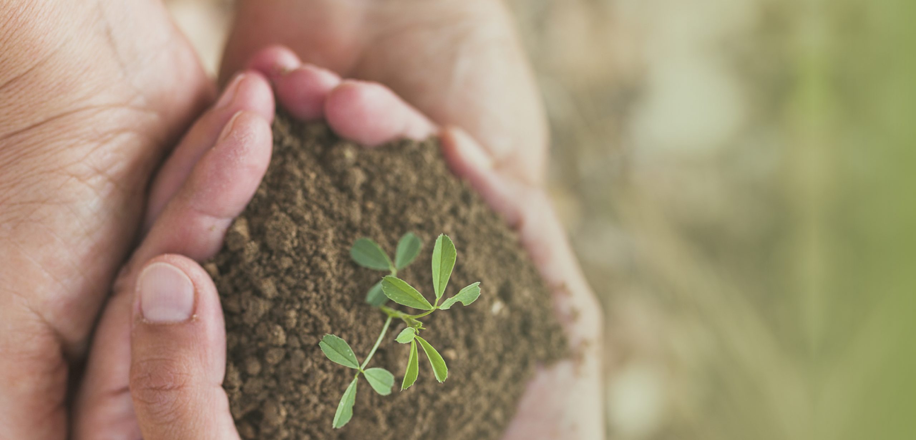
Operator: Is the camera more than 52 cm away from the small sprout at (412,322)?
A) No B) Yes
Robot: A
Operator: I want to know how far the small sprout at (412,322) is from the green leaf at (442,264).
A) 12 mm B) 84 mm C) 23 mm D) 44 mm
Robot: C
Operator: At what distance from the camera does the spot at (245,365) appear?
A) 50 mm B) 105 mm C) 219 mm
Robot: C
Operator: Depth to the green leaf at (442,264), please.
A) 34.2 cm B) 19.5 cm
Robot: B
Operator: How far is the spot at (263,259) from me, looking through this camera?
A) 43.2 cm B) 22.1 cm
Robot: B
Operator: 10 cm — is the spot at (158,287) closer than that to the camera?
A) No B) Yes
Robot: A
